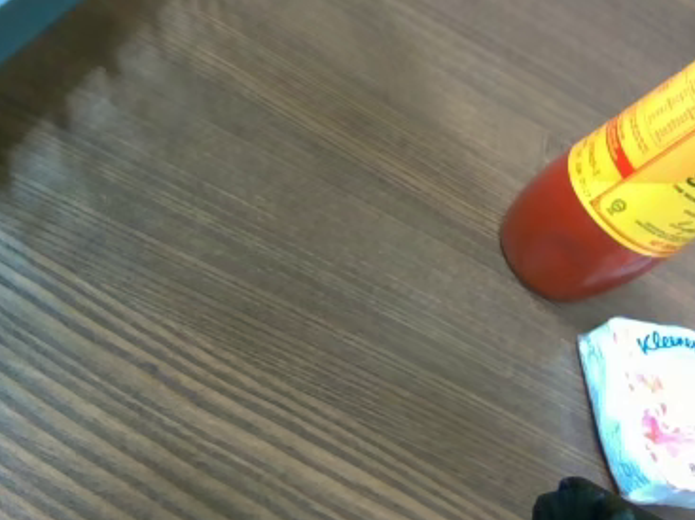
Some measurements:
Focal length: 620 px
Operator: Check the photo: how much farther is the spot at (59, 72) than the spot at (4, 311)?
Robot: 0.058 m.
Operator: Give the 3D distance separating the spot at (529, 331) and the spot at (552, 322).
Robot: 0.016 m.
Operator: I need to know which is nearer the camera, the spot at (296, 248) or the spot at (392, 503).
Robot: The spot at (392, 503).
Operator: Depth estimate for the spot at (529, 331), please.
Robot: 0.284 m.
Operator: Could you estimate how far the spot at (552, 322) is from the camera?
Robot: 0.293 m.
Operator: Tell me the distance from the viewpoint to the spot at (589, 517).
Robot: 0.089 m.
Operator: Please estimate how far the spot at (296, 248) lies from the spot at (589, 517).
Robot: 0.175 m.
Operator: Find the real distance, not the image one, between the spot at (4, 311) and the spot at (392, 503).
Robot: 0.146 m.
